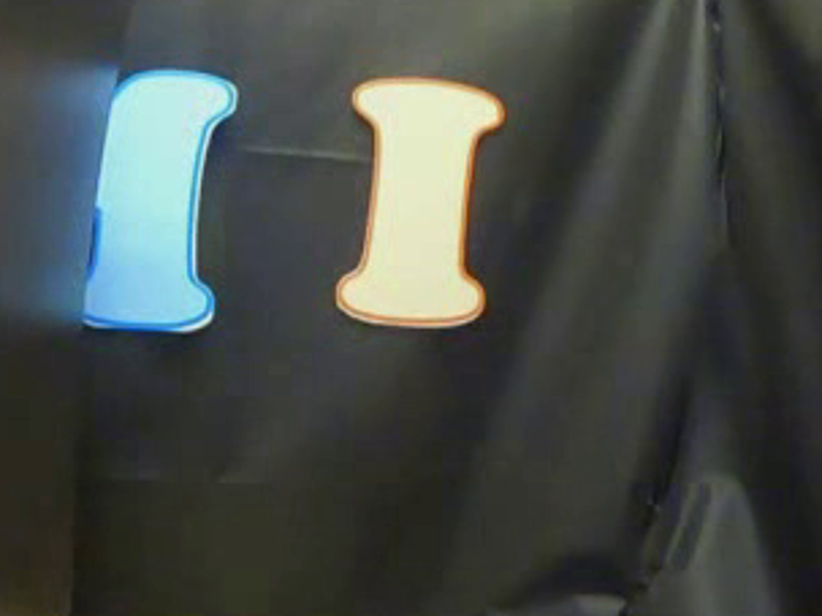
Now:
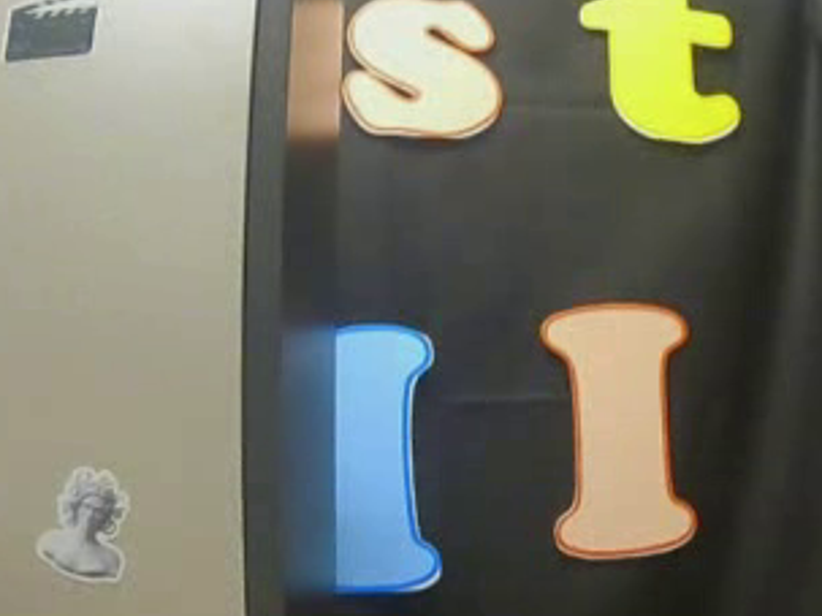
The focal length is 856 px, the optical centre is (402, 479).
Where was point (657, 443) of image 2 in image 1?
[455, 219]
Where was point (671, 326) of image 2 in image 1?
[488, 110]
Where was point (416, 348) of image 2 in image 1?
[221, 98]
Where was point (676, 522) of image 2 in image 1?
[464, 298]
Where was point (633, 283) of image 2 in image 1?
[458, 66]
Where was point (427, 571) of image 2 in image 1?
[196, 313]
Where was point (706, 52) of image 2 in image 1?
out of view
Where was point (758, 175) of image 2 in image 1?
out of view
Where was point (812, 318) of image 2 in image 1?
[638, 132]
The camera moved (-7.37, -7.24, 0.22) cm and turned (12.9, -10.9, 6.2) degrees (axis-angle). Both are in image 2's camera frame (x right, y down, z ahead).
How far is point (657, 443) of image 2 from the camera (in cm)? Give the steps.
Same point in image 1: (455, 219)
Lens distortion: too large to triangulate
Depth ≈ 90.6 cm
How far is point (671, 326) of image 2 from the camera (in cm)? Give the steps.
Same point in image 1: (488, 110)
Lens distortion: too large to triangulate
Depth ≈ 90.4 cm
